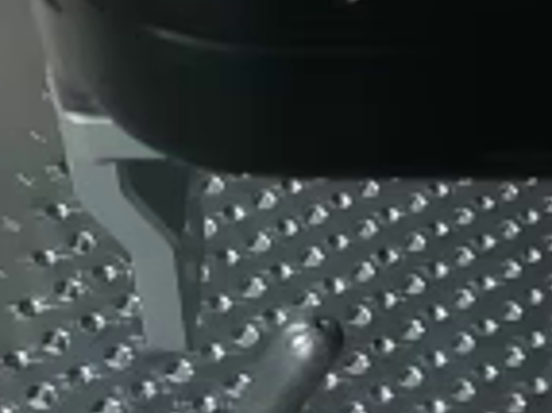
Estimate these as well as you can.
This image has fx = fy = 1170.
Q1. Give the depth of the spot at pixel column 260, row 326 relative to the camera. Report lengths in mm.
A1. 397

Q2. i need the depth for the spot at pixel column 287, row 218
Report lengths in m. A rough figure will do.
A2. 0.43

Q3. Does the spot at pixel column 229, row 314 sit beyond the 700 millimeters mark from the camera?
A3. No

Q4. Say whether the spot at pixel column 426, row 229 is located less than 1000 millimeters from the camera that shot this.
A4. Yes

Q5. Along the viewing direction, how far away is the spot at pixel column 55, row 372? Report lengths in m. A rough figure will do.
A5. 0.36

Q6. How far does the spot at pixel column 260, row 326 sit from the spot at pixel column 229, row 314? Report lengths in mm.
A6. 11

